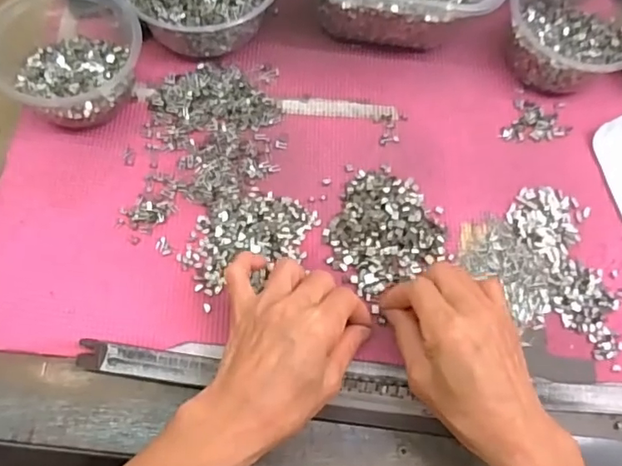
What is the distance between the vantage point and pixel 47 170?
1.387 feet

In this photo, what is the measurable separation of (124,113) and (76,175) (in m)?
0.07

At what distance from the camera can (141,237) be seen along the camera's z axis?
1.332ft

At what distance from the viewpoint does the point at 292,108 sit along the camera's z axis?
46.7 centimetres

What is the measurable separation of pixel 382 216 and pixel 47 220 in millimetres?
257

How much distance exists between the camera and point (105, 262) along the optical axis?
0.40 meters

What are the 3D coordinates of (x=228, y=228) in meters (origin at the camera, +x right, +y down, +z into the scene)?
(-0.063, -0.003, 0.408)

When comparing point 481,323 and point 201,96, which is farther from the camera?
point 201,96

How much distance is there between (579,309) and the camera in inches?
16.10

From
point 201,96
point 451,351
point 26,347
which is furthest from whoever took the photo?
point 201,96

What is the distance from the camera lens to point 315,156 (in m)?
0.45

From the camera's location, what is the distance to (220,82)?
1.515ft

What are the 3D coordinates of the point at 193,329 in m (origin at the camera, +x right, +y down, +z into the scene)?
(-0.084, 0.070, 0.381)

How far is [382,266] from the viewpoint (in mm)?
407

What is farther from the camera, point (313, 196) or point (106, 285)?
point (313, 196)

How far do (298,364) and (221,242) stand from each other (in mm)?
132

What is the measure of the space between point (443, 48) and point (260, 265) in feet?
0.91

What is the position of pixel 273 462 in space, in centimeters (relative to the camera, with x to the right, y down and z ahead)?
(-2.6, 15.8, 36.4)

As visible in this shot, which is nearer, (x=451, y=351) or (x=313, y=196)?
(x=451, y=351)

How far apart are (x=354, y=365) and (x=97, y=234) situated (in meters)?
0.22

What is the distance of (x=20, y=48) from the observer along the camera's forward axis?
423 mm

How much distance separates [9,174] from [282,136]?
221mm

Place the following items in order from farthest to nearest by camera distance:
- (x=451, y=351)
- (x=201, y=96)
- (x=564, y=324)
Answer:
(x=201, y=96), (x=564, y=324), (x=451, y=351)
